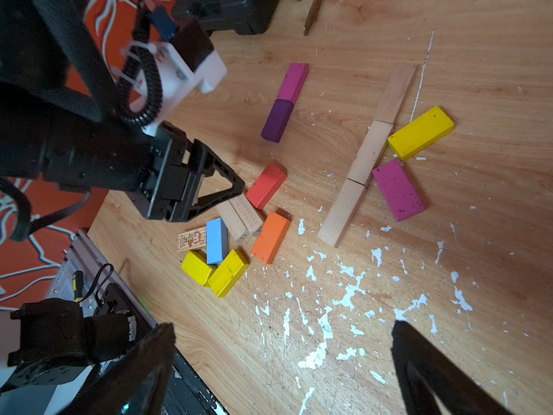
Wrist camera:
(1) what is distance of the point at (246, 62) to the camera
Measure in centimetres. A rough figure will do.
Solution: It's roughly 44 cm from the lens.
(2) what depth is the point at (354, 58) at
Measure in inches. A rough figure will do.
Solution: Its depth is about 13 in.
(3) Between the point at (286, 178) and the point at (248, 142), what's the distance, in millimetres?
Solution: I get 101 mm.
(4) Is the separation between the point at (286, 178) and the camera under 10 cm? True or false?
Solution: false
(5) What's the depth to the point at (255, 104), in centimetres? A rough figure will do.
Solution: I'd say 40 cm.
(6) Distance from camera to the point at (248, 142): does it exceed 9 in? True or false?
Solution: true
